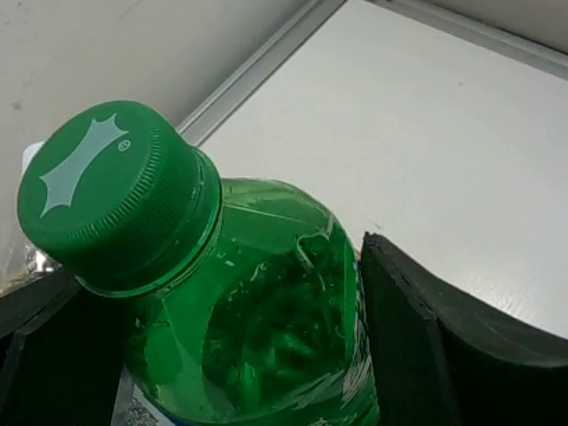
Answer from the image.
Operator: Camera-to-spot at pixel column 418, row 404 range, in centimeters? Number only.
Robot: 9.3
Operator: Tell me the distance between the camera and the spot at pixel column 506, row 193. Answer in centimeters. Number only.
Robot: 53.9
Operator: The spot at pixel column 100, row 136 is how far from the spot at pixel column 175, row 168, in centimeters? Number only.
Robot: 1.7
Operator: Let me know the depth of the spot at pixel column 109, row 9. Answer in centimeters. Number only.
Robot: 50.6
